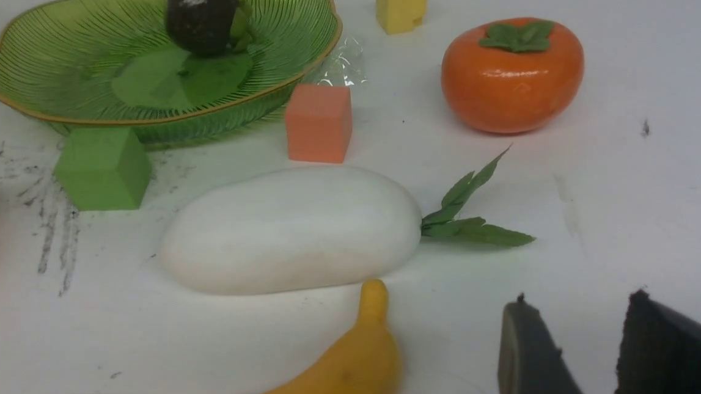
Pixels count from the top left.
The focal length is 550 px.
depth separation the spot at (25,368) to the spot at (349,111) ... 0.098 m
depth separation the spot at (499,228) to the spot at (401,143) ... 0.078 m
depth separation the spot at (568,134) to the spot at (84,13) ... 0.089 m
the spot at (77,38) camera range ... 0.447 m
Distance (the spot at (401,143), the spot at (25,368)) ... 0.242 m
